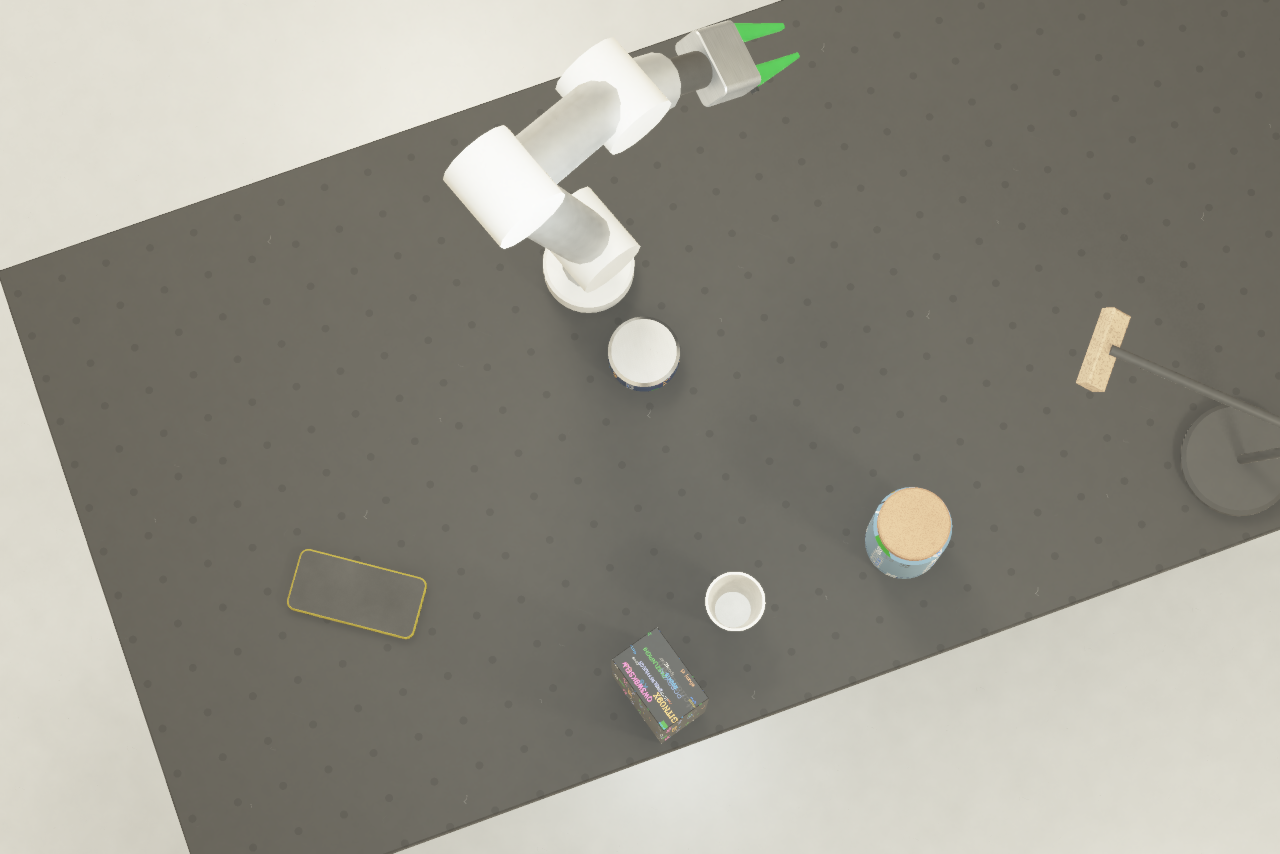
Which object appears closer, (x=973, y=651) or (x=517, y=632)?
(x=517, y=632)

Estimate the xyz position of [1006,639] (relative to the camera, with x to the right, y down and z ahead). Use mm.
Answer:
(528, 306, 4129)

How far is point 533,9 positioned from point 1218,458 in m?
1.423

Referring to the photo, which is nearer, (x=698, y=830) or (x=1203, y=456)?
(x=1203, y=456)

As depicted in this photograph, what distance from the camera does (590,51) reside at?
2957 mm

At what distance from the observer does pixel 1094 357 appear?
3.124m

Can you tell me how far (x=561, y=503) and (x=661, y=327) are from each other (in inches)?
9.37

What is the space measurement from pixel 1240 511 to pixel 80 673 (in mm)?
1701

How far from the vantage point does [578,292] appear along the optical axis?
11.099 feet

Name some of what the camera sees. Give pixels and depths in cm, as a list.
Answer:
- can (643, 354): 336.9 cm
- box (659, 685): 316.3 cm

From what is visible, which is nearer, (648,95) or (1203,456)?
(648,95)

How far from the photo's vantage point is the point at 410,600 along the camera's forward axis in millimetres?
3338

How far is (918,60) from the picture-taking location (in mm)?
3478

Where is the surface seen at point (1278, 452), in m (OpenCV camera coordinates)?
(0.728, 0.029, 3.268)

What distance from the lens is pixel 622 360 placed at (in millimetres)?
3368

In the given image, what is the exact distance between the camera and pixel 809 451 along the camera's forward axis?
133.23 inches

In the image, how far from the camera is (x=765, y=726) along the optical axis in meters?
4.102
